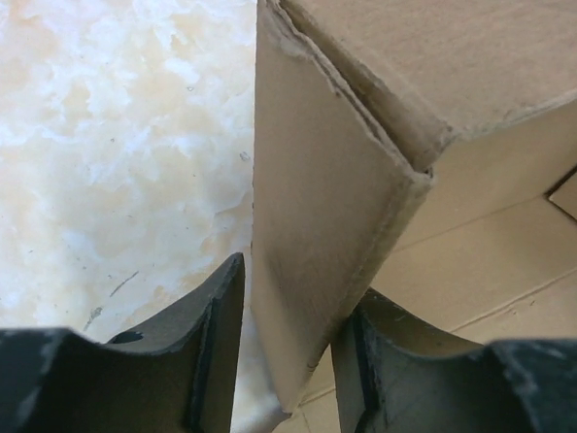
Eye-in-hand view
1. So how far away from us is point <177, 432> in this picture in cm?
6.7 cm
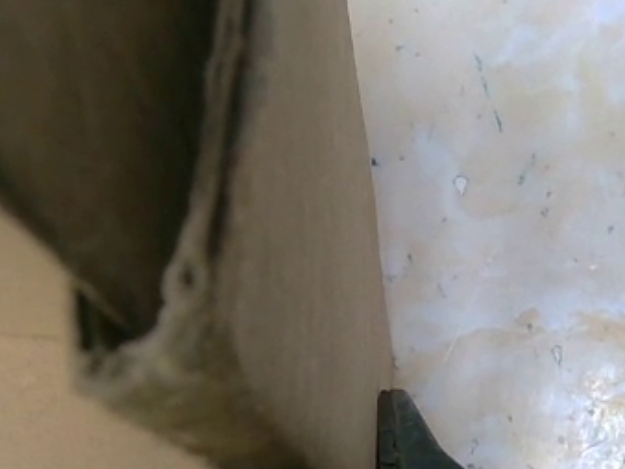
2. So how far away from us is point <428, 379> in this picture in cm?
20.5 cm
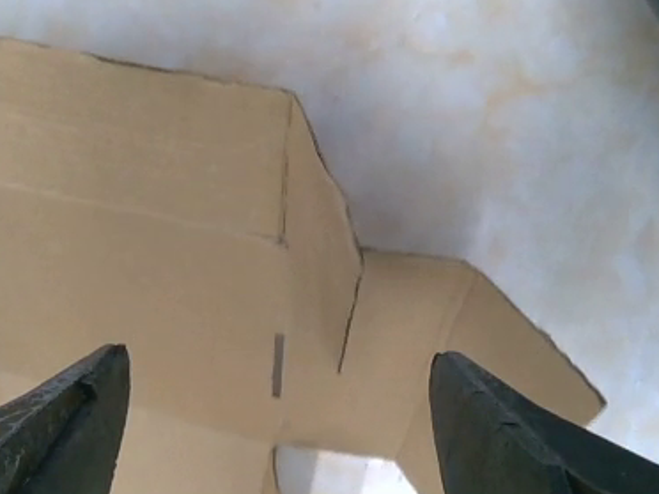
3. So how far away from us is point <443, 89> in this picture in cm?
37.1 cm
